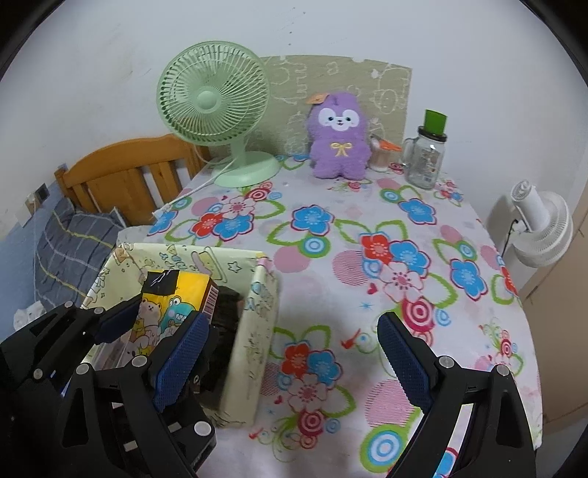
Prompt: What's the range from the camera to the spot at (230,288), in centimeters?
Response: 22.3 centimeters

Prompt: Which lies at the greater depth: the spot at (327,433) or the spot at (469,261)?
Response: The spot at (469,261)

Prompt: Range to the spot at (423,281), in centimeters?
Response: 28.7 centimeters

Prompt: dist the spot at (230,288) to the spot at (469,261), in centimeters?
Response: 38.0 centimeters

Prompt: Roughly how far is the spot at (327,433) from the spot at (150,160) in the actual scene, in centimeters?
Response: 81.7 centimeters

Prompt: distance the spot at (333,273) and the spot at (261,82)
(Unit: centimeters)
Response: 33.8 centimeters

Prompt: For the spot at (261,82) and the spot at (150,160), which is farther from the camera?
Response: The spot at (150,160)

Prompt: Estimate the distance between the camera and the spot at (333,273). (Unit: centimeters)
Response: 30.6 centimeters

